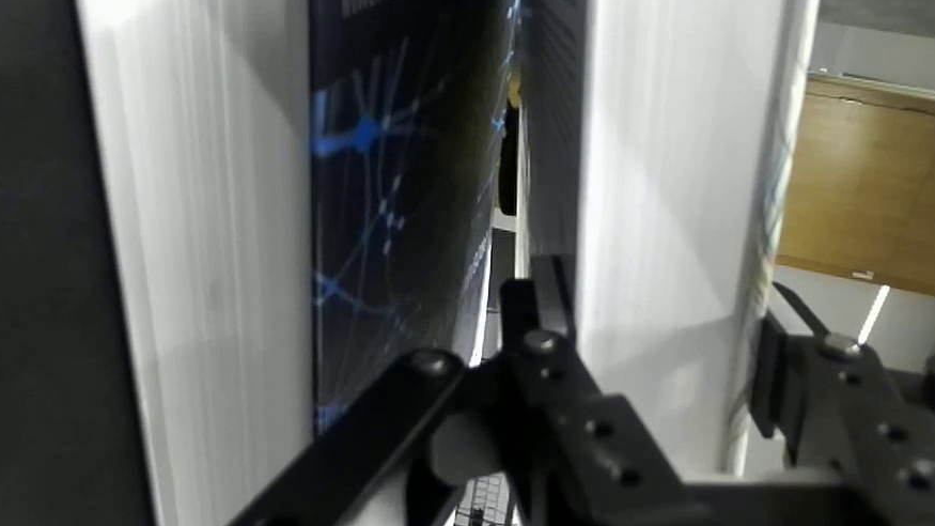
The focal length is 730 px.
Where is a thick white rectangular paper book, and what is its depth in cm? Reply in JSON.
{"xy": [318, 9], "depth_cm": 12.4}
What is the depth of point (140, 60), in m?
0.14
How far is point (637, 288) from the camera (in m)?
0.14
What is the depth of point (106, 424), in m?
0.17
